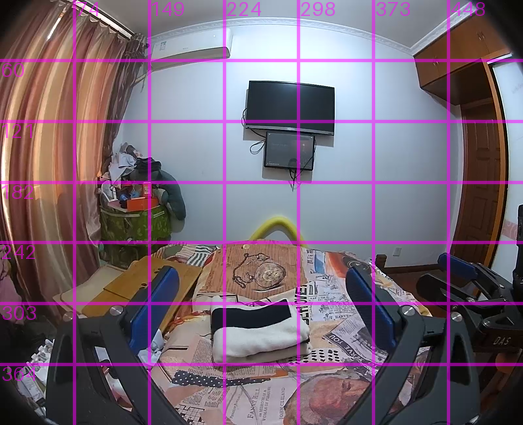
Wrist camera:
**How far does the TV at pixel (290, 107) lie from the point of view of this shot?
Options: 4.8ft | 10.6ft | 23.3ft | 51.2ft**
4.8ft

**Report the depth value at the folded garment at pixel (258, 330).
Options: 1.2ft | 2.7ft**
1.2ft

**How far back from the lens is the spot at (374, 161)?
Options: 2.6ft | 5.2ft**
5.2ft

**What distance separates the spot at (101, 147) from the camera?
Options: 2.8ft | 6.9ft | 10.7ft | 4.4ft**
4.4ft

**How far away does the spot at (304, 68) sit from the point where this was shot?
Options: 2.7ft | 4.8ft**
4.8ft

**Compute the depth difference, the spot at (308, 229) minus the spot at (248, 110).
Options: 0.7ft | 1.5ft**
0.7ft

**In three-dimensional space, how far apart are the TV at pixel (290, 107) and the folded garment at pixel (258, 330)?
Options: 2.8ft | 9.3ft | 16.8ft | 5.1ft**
5.1ft

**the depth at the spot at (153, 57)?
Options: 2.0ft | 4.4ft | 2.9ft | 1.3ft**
4.4ft

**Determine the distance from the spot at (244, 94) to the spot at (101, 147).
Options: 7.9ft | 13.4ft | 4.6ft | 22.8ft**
4.6ft

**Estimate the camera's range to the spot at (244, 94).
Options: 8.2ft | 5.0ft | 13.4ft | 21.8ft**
5.0ft

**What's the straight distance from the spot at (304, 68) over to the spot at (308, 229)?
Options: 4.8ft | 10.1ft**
4.8ft

